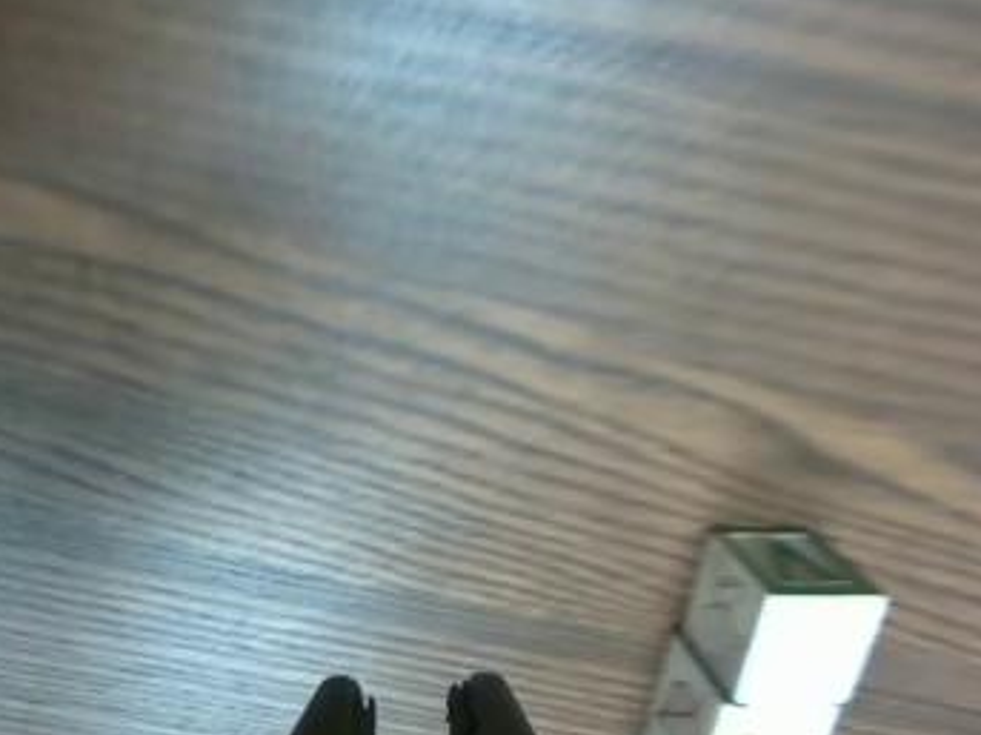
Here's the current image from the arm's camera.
> narrower than 80 millimetres, the block seen at [785, 607]? Yes or no?
yes
